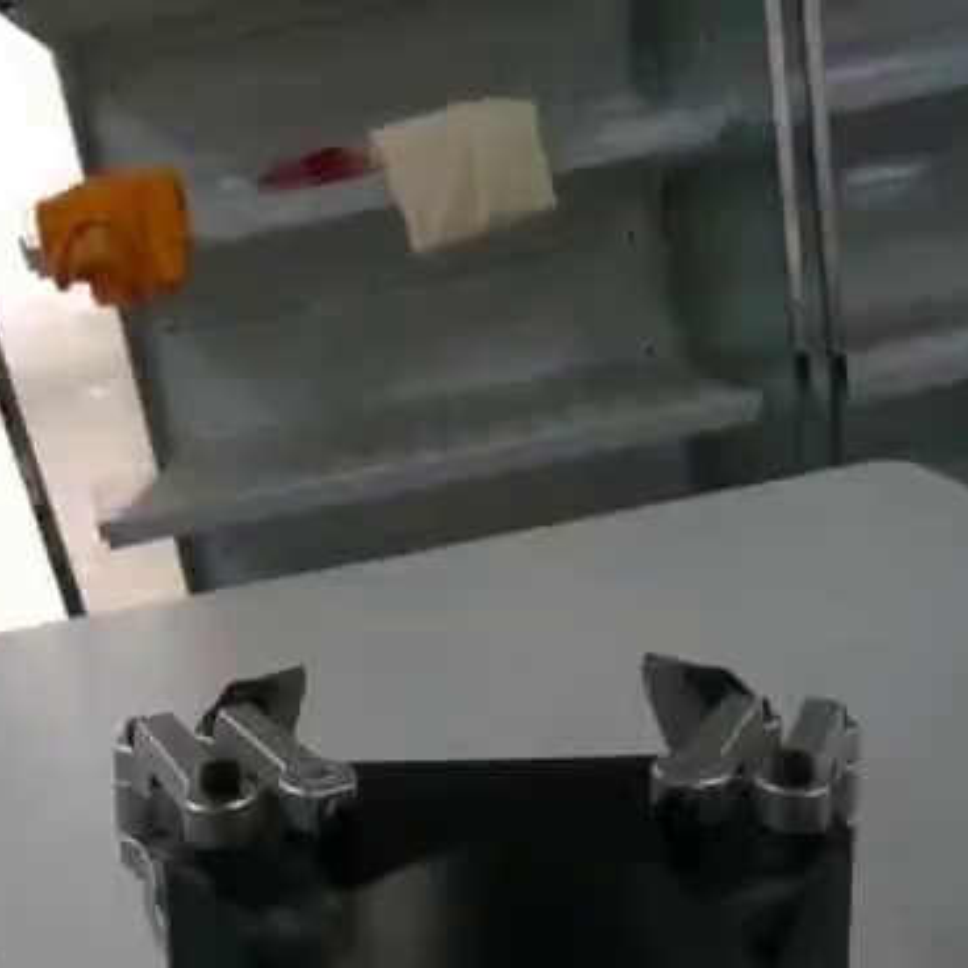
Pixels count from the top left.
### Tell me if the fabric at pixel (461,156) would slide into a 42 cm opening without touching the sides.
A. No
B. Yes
B. Yes

